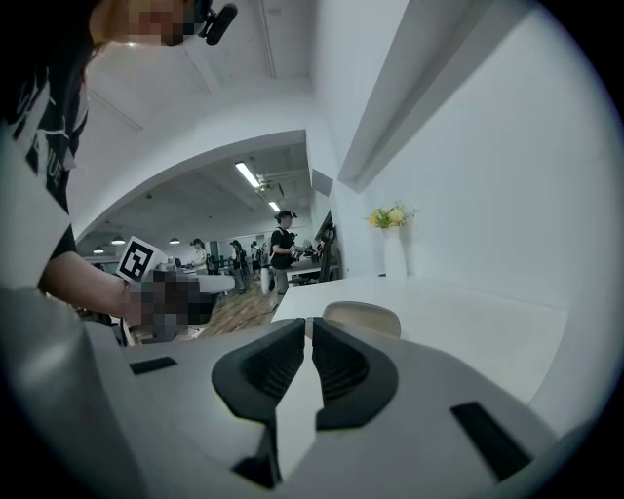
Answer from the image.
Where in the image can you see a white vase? column 394, row 254
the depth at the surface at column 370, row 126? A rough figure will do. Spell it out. Fifty-five centimetres
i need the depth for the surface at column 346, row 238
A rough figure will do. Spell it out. One hundred thirteen centimetres
